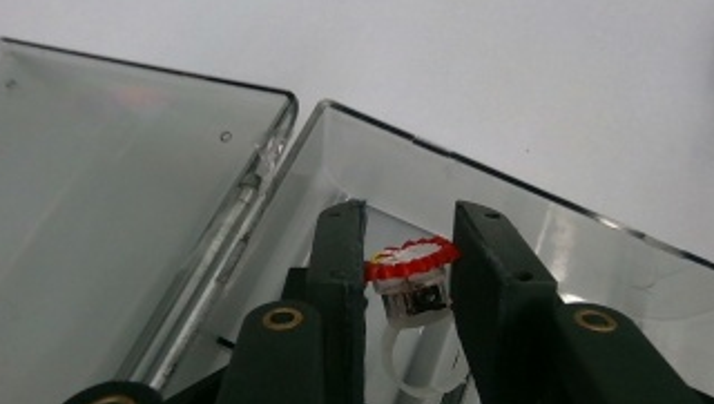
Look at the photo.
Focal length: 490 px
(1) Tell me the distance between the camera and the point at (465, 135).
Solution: 0.183 metres
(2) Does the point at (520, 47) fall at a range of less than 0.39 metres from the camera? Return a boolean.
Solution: True
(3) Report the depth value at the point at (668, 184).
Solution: 0.180 metres
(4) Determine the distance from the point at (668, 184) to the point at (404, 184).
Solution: 0.111 metres
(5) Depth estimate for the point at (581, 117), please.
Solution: 0.191 metres
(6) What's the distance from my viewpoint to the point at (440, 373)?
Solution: 0.137 metres
